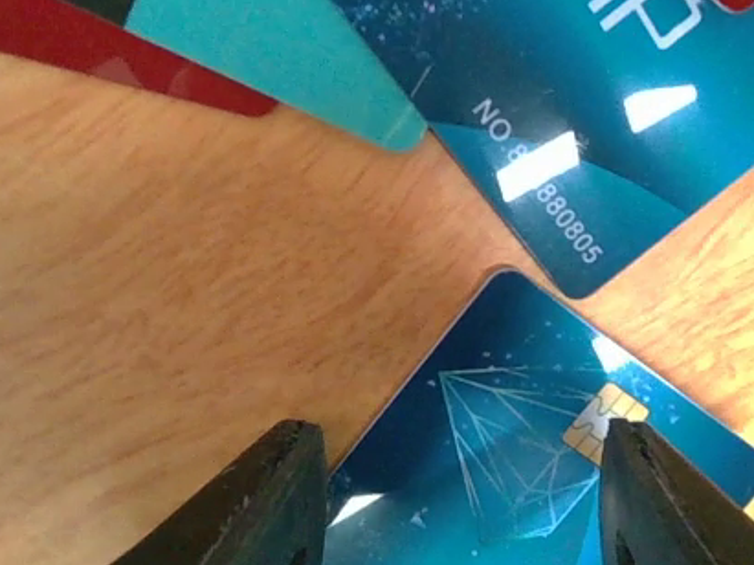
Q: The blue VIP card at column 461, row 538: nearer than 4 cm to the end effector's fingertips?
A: Yes.
